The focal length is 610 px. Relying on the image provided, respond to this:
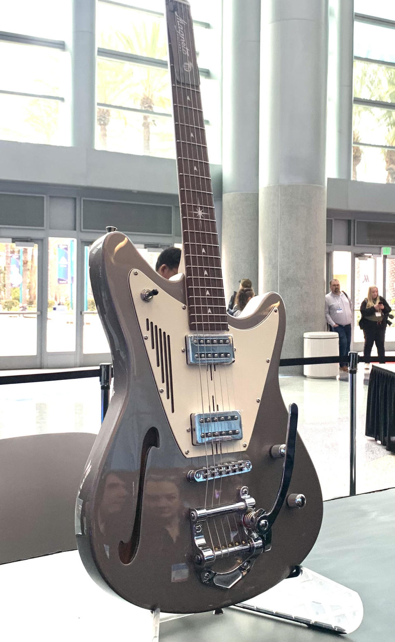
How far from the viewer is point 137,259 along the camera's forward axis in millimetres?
1448

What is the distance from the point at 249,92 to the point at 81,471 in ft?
34.8

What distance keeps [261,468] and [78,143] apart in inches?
391

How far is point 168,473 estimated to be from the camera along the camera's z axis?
1.42 metres

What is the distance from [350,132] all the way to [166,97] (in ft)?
13.1

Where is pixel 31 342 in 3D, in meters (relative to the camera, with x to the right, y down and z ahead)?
(-2.91, 0.38, 10.66)

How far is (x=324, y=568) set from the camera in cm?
192

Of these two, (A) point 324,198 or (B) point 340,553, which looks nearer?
(B) point 340,553

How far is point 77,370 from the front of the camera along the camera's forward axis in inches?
110

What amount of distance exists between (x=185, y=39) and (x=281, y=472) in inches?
47.7

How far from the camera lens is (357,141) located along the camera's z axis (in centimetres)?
1346

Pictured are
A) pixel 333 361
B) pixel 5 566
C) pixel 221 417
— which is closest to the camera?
pixel 221 417

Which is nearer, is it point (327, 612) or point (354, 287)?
point (327, 612)

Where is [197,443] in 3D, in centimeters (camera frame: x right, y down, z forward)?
(0, 30, 148)

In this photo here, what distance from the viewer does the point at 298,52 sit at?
10.1 m

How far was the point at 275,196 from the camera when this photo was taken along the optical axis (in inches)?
411

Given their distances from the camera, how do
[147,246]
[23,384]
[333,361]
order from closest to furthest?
[333,361] < [23,384] < [147,246]

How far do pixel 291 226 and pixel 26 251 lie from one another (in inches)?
181

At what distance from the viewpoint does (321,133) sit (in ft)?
34.2

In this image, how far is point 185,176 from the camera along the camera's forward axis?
1.65 metres

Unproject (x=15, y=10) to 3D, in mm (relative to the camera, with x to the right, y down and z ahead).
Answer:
(-3194, -5427, 10625)

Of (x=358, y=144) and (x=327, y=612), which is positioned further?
(x=358, y=144)

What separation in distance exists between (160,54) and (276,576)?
1199cm
